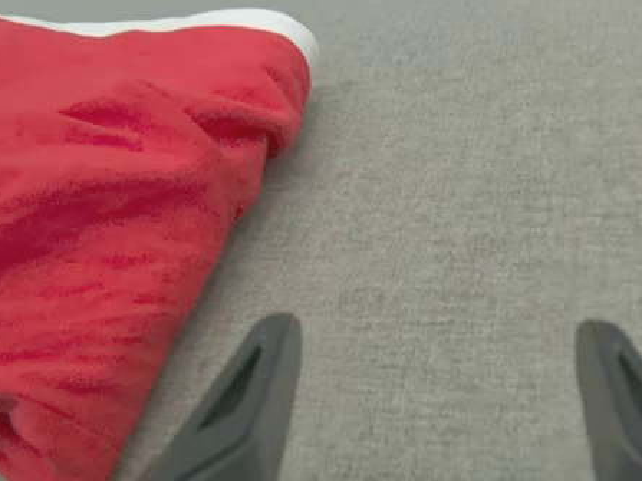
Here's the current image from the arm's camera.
please estimate depth for pixel 289,211
No need to be exact.
21 centimetres
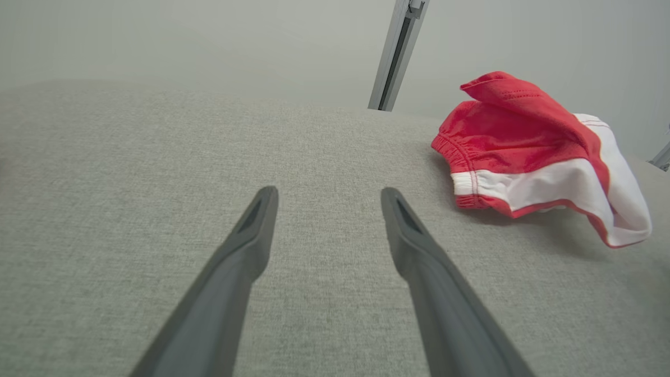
please estimate depth for the garment at 536,155
No need to be exact.
22 centimetres
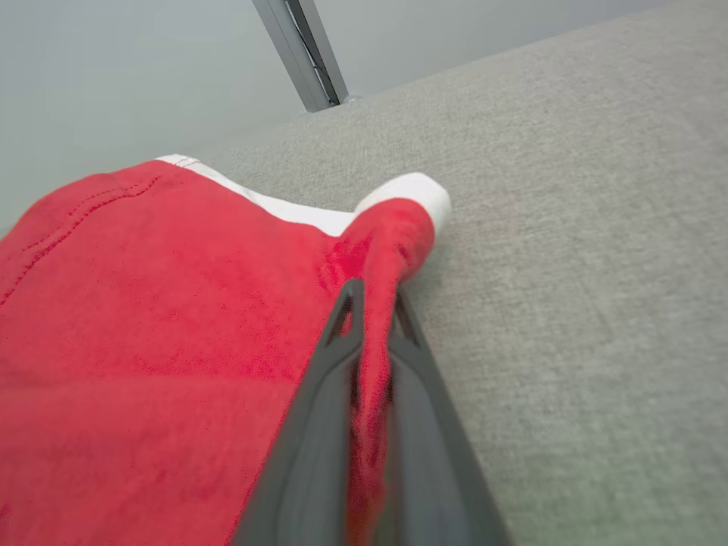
please estimate depth for pixel 76,105
No need to be exact.
56 centimetres
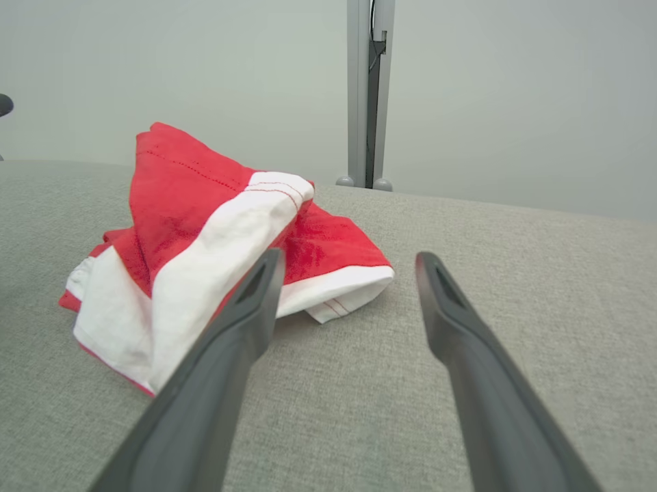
please estimate depth for the garment at 204,225
No need to be exact.
16 centimetres
